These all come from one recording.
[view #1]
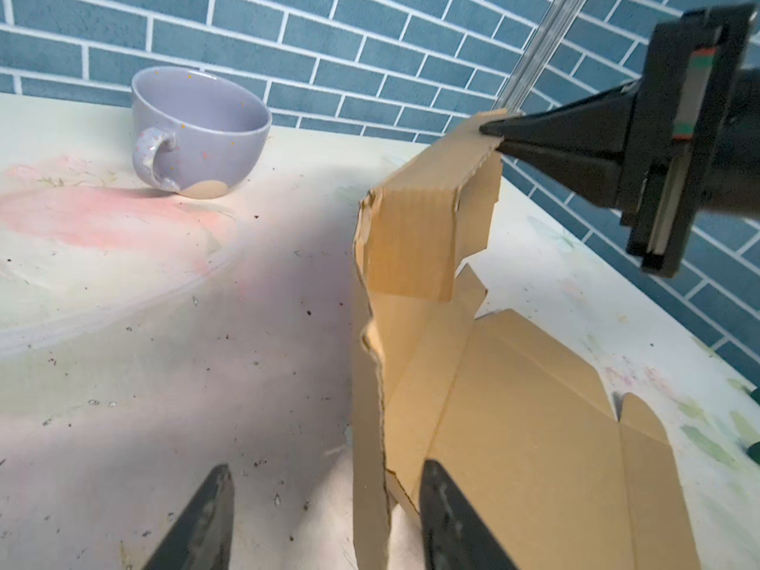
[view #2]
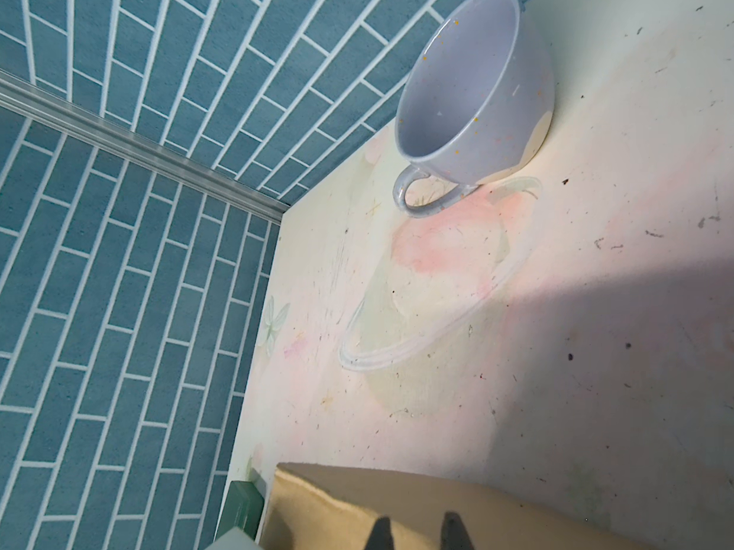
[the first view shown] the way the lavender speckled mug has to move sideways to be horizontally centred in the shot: right.
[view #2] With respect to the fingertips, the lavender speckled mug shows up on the right side of the frame.
